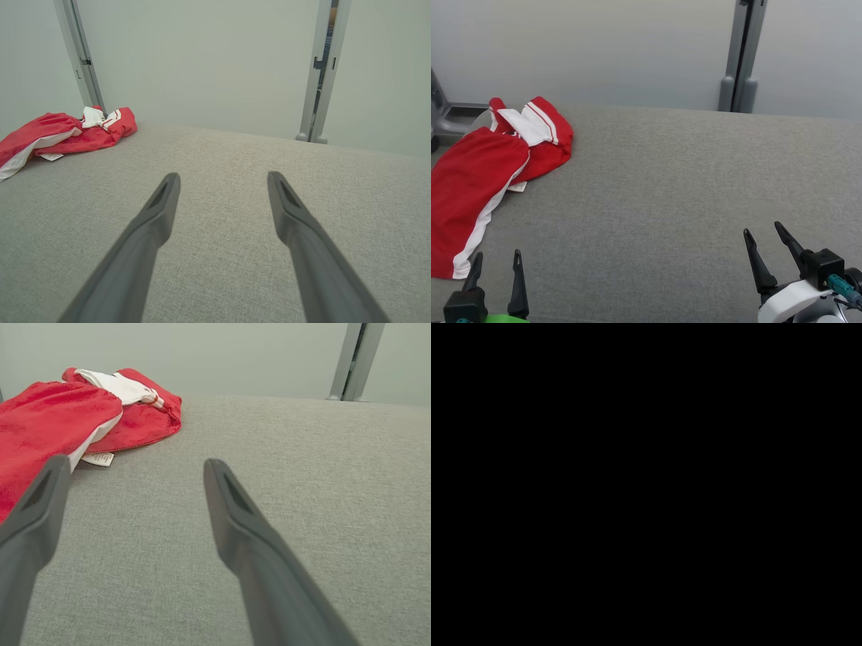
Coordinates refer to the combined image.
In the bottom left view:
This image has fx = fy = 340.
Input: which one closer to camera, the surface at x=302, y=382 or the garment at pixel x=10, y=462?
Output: garment at pixel x=10, y=462
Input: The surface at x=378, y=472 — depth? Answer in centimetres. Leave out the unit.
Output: 39.5
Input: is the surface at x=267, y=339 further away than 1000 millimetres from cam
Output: no
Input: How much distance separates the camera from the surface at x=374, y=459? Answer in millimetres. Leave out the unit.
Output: 417
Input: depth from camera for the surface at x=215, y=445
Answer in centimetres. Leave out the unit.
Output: 40.7
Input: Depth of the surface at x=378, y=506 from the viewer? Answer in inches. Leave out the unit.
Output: 13.8
